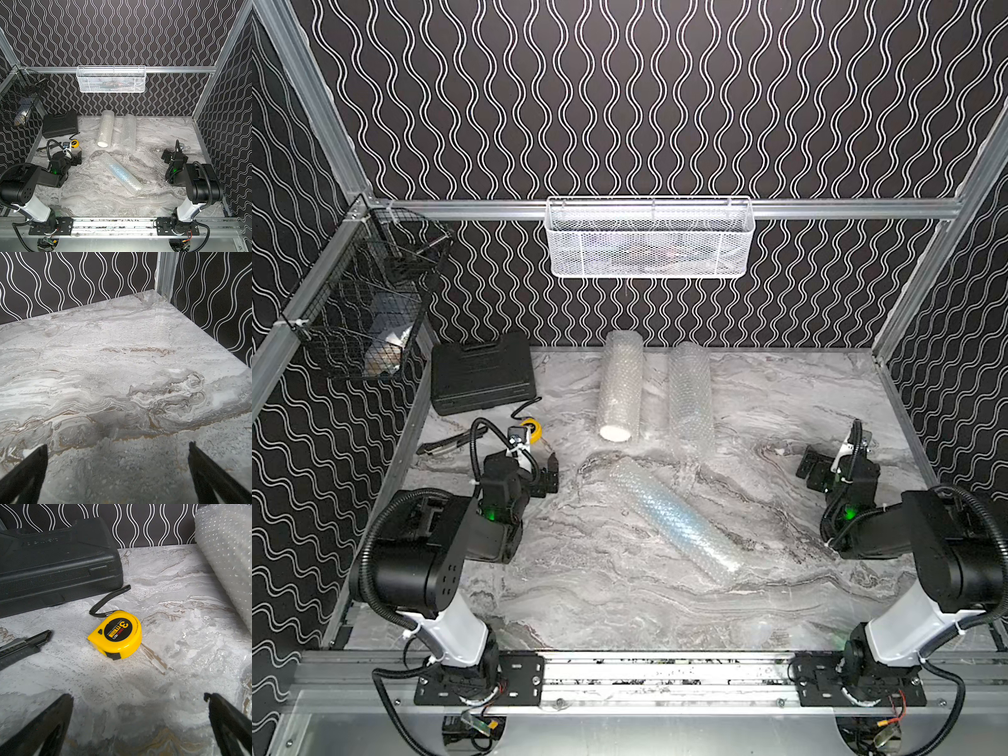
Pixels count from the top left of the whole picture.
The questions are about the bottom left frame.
Please say distance from gripper finger tip until the tape measure at column 115, row 635. ~8 centimeters
Tell me whether the black tool case at column 35, row 565 is left or right of the end effector. left
Looking down the gripper's axis, how far ahead of the tips is the black tool case at column 35, row 565? ~16 centimeters
For alignment with the black tool case at column 35, row 565, how much vertical motion in the tool frame does the gripper need? 7 centimeters up
